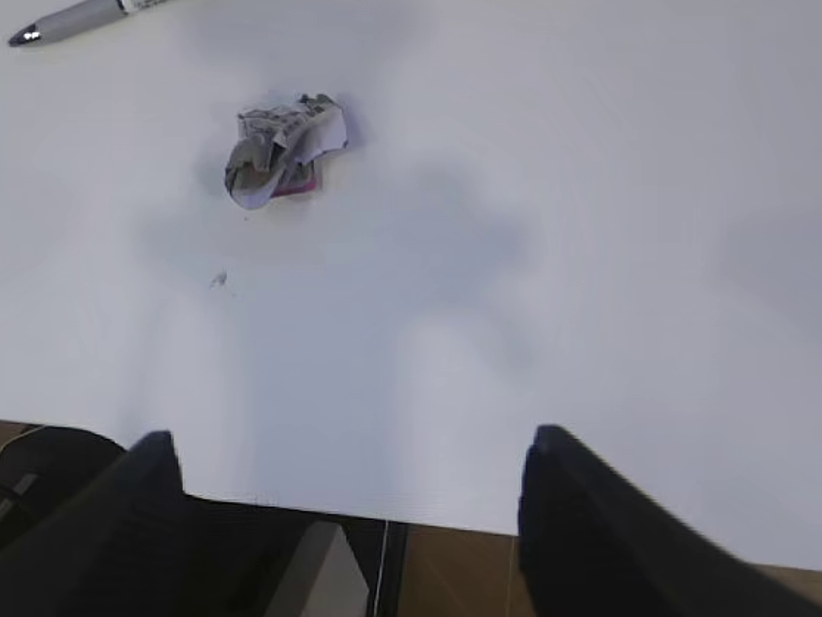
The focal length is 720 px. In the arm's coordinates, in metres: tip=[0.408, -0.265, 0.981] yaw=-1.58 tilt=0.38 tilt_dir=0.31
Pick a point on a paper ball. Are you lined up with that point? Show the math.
Paper ball: at (280, 149)
Where the gripper would land: (391, 325)
Gap right in the image ~ -0.045 m
Gap up in the image ~ 0.074 m
Image right, in the arm's axes = (cos(yaw), sin(yaw)) = (cos(-1.58), sin(-1.58)) = (-0.009, -1.000)
Image up, in the arm's axes = (-sin(yaw), cos(yaw)) = (1.000, -0.009)
Move = gap right * image right + gap up * image up = -0.045 * (-0.009, -1.000) + 0.074 * (1.000, -0.009) = (0.074, 0.044) m
Target = tip + move = (0.408, -0.265) + (0.074, 0.044) = (0.482, -0.221) m
Distance to move = sqrt(0.074**2 + 0.044**2) = 0.086 m
Lined up (within 0.02 m)? 0.086 >= 0.02, so no
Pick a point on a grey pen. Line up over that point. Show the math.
Grey pen: at (117, 5)
Where the gripper would land: (391, 325)
Gap right in the image ~ -0.122 m
Gap up in the image ~ 0.141 m
Image right, in the arm's axes = (cos(yaw), sin(yaw)) = (cos(-1.58), sin(-1.58)) = (-0.009, -1.000)
Image up, in the arm's axes = (-sin(yaw), cos(yaw)) = (1.000, -0.009)
Move = gap right * image right + gap up * image up = -0.122 * (-0.009, -1.000) + 0.141 * (1.000, -0.009) = (0.142, 0.121) m
Target = tip + move = (0.408, -0.265) + (0.142, 0.121) = (0.550, -0.144) m
Distance to move = sqrt(0.142**2 + 0.121**2) = 0.187 m
Already lined up (within 0.02 m)? 0.187 >= 0.02, so no
